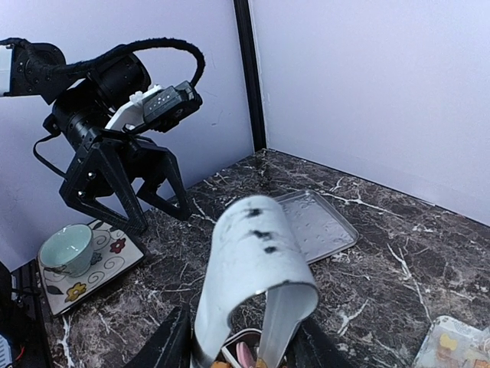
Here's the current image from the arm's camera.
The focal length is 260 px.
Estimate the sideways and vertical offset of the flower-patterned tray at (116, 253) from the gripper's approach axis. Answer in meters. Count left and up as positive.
(0.23, -0.23)
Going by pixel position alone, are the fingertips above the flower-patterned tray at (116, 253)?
no
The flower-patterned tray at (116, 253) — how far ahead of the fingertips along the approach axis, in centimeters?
29
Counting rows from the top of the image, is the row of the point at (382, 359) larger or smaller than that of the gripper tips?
larger
